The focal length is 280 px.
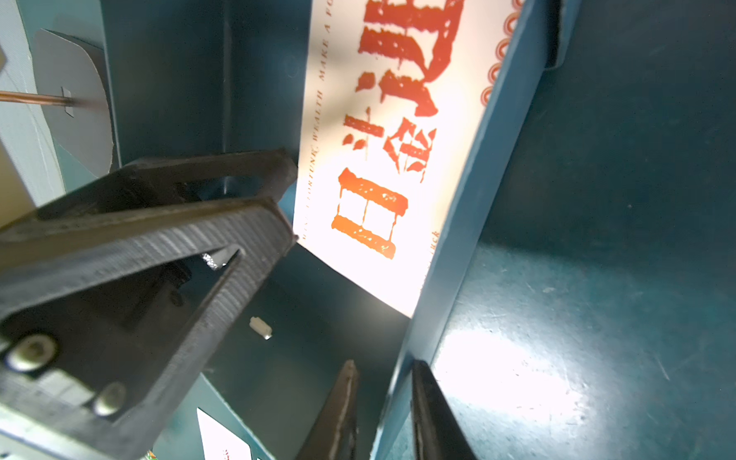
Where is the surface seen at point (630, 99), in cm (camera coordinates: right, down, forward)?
(8.8, -4.1, 9.0)

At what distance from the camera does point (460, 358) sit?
14.3 centimetres

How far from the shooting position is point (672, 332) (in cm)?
9.6

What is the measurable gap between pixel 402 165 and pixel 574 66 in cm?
7.0

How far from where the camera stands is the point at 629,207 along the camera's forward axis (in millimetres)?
96

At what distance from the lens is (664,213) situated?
91mm

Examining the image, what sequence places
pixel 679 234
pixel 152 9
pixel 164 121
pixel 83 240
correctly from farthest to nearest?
1. pixel 164 121
2. pixel 152 9
3. pixel 679 234
4. pixel 83 240

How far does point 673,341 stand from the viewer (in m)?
0.097

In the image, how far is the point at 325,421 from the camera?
70 millimetres

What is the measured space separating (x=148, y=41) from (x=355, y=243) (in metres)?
0.138

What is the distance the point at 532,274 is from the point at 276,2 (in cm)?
17.1

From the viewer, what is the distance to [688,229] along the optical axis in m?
0.089

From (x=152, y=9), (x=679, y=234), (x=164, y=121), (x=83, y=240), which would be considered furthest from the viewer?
(x=164, y=121)

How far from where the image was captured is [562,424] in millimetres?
122

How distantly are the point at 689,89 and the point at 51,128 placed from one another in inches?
22.33

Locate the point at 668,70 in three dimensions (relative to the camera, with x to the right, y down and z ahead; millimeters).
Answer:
(95, -47, 84)

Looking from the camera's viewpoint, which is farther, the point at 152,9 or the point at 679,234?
the point at 152,9

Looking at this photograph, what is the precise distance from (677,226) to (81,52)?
45.1 centimetres

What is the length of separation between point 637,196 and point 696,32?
4.7 cm

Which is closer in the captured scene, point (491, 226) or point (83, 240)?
point (83, 240)

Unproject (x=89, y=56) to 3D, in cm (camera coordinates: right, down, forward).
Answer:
(-26.3, -15.3, 26.7)

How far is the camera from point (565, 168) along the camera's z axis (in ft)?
0.338

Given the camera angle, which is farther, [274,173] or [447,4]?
[274,173]
